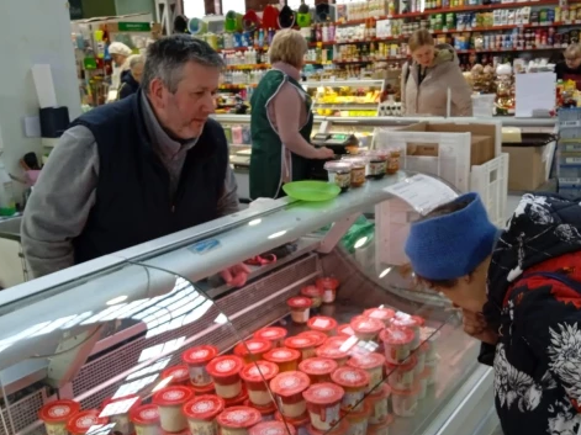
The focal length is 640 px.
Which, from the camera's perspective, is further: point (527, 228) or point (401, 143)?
point (401, 143)

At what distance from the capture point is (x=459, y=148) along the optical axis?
108 inches

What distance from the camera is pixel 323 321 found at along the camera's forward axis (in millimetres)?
2215

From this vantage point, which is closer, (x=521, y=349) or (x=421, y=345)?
(x=521, y=349)

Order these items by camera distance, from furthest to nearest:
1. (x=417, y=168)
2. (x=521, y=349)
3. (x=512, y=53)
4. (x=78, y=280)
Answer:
(x=512, y=53) → (x=417, y=168) → (x=78, y=280) → (x=521, y=349)

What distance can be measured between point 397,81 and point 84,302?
702cm

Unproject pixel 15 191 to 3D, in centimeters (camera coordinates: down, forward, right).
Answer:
(-16, 411, -175)

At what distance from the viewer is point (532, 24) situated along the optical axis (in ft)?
31.7

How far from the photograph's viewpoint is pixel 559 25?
952 cm

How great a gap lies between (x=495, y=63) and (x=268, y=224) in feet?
30.5

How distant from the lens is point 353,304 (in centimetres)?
239

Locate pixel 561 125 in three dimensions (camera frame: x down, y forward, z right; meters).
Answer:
(-0.58, 4.00, 1.69)

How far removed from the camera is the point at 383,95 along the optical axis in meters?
7.17

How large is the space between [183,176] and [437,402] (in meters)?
1.14

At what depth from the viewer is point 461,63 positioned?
35.3 ft

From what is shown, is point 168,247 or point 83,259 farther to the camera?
point 83,259

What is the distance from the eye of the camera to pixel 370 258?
8.43ft

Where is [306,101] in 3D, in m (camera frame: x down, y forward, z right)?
(-0.71, 3.94, 0.10)

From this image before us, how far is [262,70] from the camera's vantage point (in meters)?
11.7

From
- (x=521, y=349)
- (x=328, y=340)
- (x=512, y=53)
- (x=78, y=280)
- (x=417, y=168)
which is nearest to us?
(x=521, y=349)

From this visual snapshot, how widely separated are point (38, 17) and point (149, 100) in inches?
101

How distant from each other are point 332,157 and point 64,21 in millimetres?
2010

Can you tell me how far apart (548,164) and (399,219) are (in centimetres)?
197
